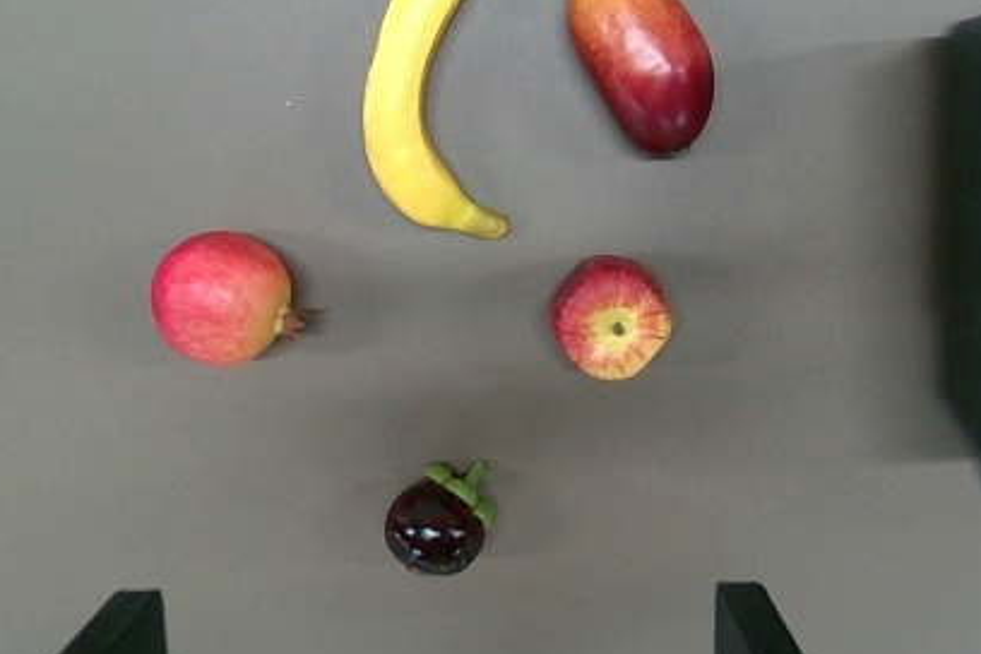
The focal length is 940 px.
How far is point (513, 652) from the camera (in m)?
0.628
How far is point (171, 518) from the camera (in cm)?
61.3
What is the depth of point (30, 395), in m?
0.597
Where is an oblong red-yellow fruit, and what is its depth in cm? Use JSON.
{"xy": [638, 42], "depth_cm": 49.1}
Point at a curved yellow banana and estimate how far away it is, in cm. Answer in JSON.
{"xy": [409, 171], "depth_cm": 53.1}
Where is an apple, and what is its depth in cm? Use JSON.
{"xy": [611, 323], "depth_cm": 51.5}
